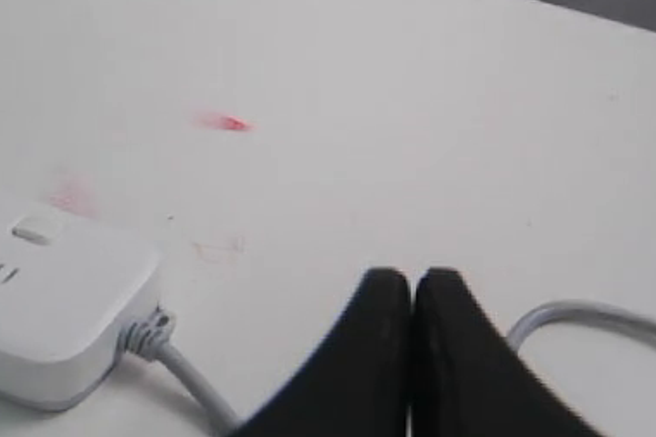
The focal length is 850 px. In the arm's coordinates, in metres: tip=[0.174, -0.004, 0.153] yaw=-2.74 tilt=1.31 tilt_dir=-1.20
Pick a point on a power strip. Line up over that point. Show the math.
Power strip: at (9, 292)
Where the gripper would land: below the image
Error right in the image: about -0.120 m
Error up in the image: about 0.140 m
Image right, in the arm's axes = (cos(yaw), sin(yaw)) = (cos(-2.74), sin(-2.74)) = (-0.920, -0.391)
Image up, in the arm's axes = (-sin(yaw), cos(yaw)) = (0.391, -0.920)
Move = error right * image right + error up * image up = -0.120 * (-0.920, -0.391) + 0.140 * (0.391, -0.920) = (0.165, -0.082) m
Target = tip + move = (0.174, -0.004) + (0.165, -0.082) = (0.339, -0.086) m
Distance to move = sqrt(0.165^2 + (-0.082)^2) = 0.184 m
Lined up to begin with (within 0.02 m)? 0.184 >= 0.02, so no
